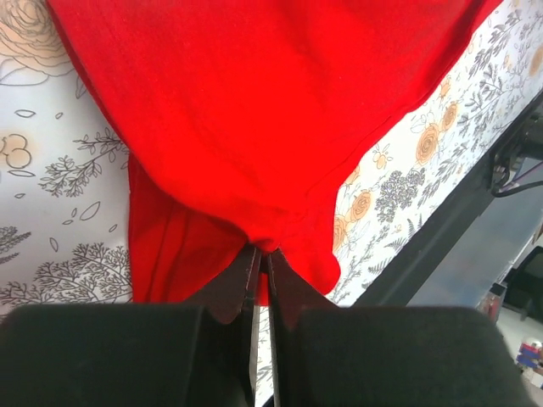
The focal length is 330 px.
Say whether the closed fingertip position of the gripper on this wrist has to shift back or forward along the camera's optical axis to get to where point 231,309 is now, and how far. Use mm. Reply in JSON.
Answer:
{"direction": "back", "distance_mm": 76}

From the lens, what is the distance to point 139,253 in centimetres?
17.1

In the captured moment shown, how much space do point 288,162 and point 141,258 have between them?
0.100m

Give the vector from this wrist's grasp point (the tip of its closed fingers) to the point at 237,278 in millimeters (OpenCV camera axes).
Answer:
(-7, 3, -53)

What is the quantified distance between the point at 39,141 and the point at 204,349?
13.2 centimetres

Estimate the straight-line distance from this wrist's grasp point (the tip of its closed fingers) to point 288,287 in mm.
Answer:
60

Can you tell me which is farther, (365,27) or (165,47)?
(365,27)

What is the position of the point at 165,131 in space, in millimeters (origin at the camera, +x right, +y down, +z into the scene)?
(-44, -33, 147)

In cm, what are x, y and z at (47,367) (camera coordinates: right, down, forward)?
(-1.9, 1.4, 2.9)

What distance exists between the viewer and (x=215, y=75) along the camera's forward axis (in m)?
0.160

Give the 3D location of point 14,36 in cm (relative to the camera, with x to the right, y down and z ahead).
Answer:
(-8.7, -6.0, 11.5)

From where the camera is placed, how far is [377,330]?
0.103 ft

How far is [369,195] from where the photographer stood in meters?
0.298

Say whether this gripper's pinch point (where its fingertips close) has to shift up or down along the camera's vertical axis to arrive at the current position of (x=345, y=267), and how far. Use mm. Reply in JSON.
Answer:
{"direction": "down", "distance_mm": 40}

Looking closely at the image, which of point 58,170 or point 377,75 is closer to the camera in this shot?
point 58,170

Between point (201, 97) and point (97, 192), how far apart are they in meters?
0.065

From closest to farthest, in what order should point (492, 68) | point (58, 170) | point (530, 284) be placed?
1. point (58, 170)
2. point (492, 68)
3. point (530, 284)

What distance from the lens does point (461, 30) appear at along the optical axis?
265mm

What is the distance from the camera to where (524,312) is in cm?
196.0

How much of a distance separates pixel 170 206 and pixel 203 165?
0.027 m

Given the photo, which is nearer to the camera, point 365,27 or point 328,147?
point 365,27

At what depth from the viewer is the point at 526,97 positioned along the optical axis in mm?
464

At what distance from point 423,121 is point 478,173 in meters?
0.209

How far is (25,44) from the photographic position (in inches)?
4.63

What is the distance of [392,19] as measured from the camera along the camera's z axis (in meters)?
0.199

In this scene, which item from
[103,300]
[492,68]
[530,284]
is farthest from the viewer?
[530,284]

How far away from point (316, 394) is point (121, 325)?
1.9cm
